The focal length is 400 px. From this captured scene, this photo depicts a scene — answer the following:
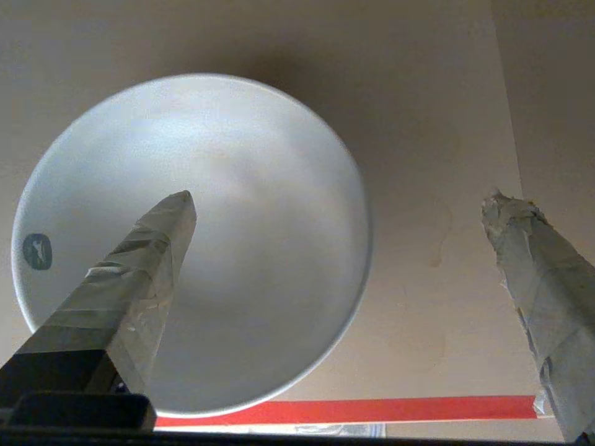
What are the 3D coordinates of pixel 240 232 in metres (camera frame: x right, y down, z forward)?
(-0.026, 0.004, 0.185)

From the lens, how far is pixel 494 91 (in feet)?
0.76

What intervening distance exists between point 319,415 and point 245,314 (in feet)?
0.18

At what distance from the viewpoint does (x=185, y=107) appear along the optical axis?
162 mm

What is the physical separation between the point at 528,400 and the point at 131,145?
21.0 centimetres

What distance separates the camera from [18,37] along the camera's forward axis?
8.64 inches

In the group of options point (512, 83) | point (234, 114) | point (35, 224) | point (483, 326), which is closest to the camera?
point (35, 224)

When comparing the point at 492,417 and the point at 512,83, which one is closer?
the point at 492,417

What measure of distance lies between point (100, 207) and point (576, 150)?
229 millimetres

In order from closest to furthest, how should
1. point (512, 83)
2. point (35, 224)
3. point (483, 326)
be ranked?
point (35, 224) < point (483, 326) < point (512, 83)

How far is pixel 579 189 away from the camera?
0.20 meters

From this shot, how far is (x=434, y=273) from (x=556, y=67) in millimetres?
134

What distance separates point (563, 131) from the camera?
20.7 centimetres

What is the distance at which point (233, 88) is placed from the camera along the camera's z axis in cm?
15.5

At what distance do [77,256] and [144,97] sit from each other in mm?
63

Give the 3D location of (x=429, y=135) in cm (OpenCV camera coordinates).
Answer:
(7.4, -4.9, 22.1)

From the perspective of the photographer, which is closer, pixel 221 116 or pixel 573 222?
pixel 221 116

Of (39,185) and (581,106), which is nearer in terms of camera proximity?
(39,185)

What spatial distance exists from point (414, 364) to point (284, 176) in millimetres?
106

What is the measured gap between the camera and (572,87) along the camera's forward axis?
0.21m

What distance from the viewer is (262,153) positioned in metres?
0.18

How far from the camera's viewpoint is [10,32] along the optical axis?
0.22m

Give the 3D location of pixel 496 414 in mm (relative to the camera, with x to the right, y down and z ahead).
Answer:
(92, 89, 181)
